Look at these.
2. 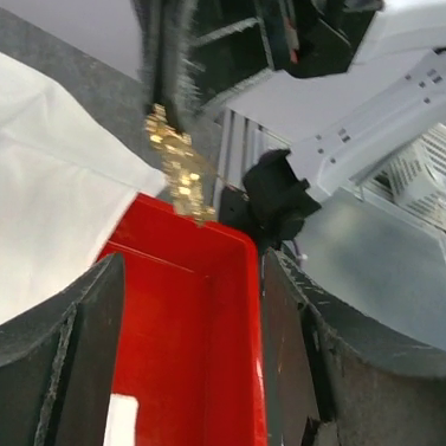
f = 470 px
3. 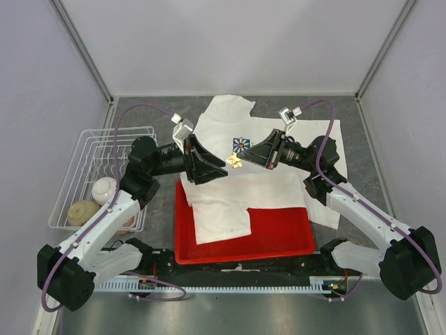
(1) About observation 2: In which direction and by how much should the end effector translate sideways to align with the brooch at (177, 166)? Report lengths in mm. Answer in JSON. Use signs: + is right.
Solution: {"right_mm": -4}
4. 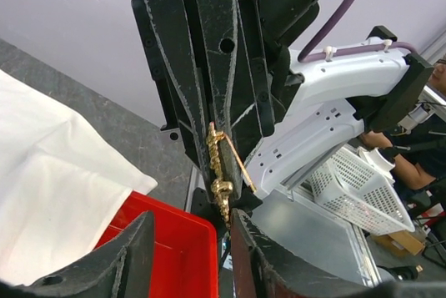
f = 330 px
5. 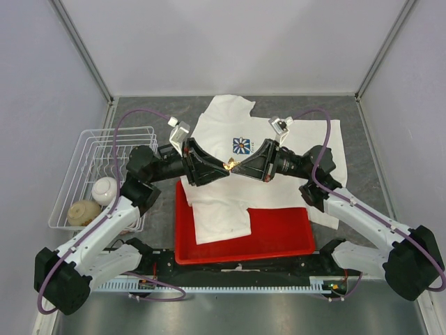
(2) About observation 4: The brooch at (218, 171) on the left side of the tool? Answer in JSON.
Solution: {"value": false}
